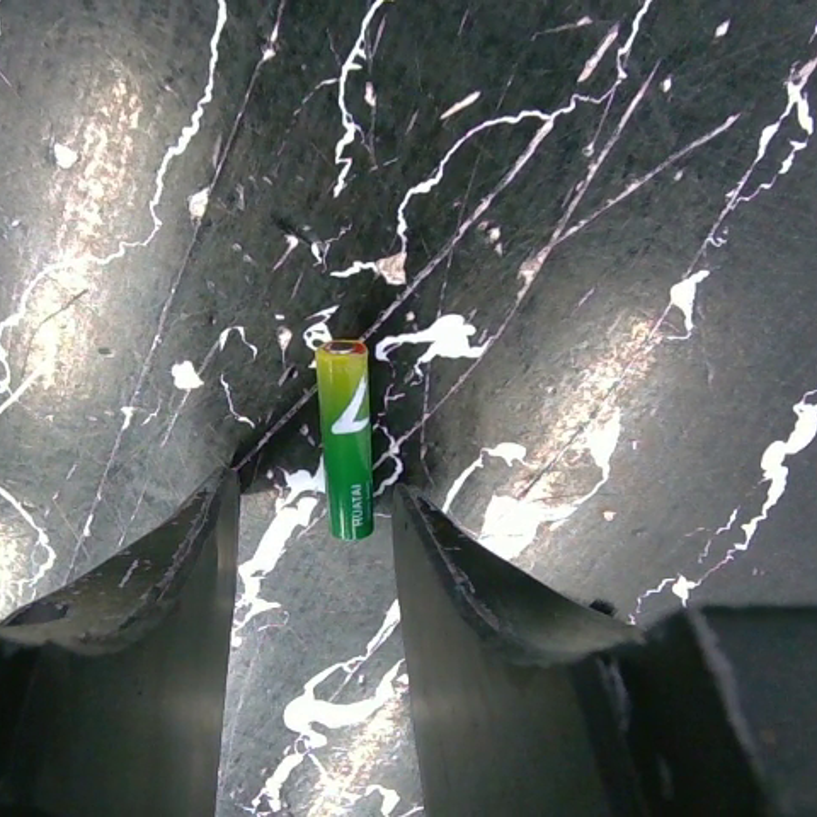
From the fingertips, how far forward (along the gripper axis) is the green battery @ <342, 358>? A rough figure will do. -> 1 cm ahead.
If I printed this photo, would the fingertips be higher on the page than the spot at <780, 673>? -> Yes.
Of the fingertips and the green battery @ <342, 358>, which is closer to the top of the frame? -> The green battery @ <342, 358> is nearer the top of the frame than the fingertips.
